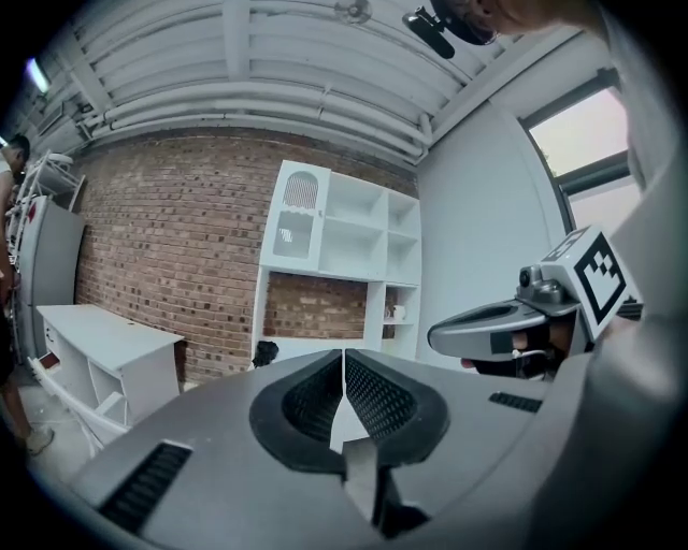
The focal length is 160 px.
### Between the spot at pixel [366, 276] and the spot at pixel [392, 348], which is nearer the lens?
spot at pixel [366, 276]

### Between the spot at pixel [426, 228] and the white hutch at [345, 264], which is nearer the lens?
white hutch at [345, 264]

### Between the spot at pixel [268, 298] and the spot at pixel [397, 251], which is nearer the lens?
spot at pixel [268, 298]

### what is distance of the spot at pixel [328, 334] to the camera
Measure in millimetres. Number only.
1142

### Depth reading at the spot at pixel [372, 201] in millimetres? Number only.
1188

### Tell me the distance between the white hutch at [345, 264] and the spot at pixel [372, 201]. Measure in millimetres. Number only.
541

